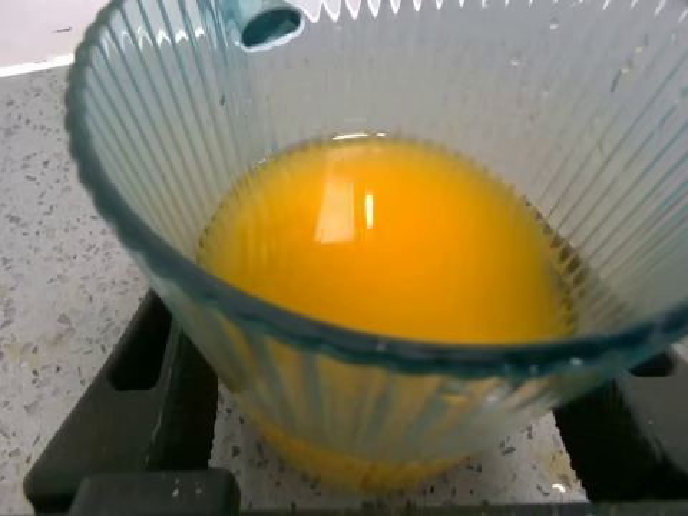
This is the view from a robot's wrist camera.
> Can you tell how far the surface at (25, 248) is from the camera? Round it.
approximately 16 centimetres
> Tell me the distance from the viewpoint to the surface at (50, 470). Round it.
approximately 6 centimetres
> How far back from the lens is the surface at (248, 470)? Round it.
approximately 13 centimetres
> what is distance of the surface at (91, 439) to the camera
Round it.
approximately 7 centimetres
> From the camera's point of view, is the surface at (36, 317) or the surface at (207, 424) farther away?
the surface at (36, 317)
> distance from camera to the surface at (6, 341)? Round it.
approximately 14 centimetres
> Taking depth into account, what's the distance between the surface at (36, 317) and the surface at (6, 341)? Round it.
approximately 1 centimetre
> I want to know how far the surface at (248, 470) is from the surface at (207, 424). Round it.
approximately 5 centimetres
